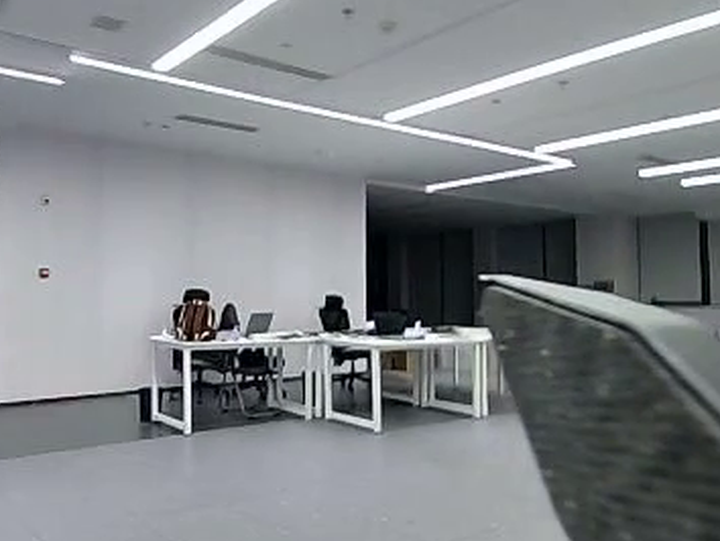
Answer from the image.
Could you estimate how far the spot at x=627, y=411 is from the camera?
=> Approximately 8.5 centimeters
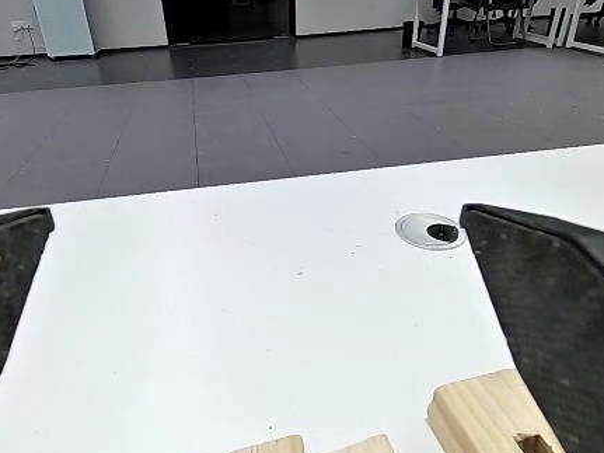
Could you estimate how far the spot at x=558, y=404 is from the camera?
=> Approximately 7.2 centimeters
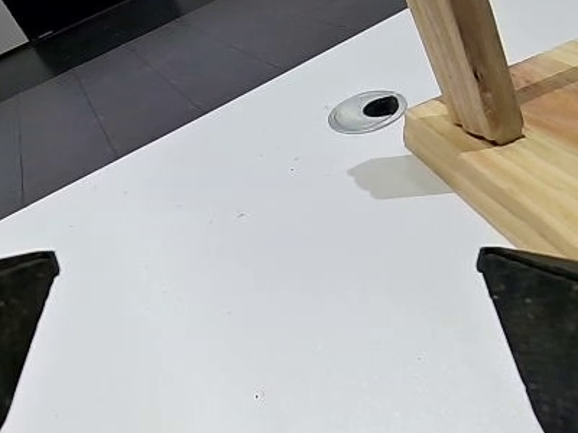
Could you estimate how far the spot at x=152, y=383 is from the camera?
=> Approximately 22.3 centimeters
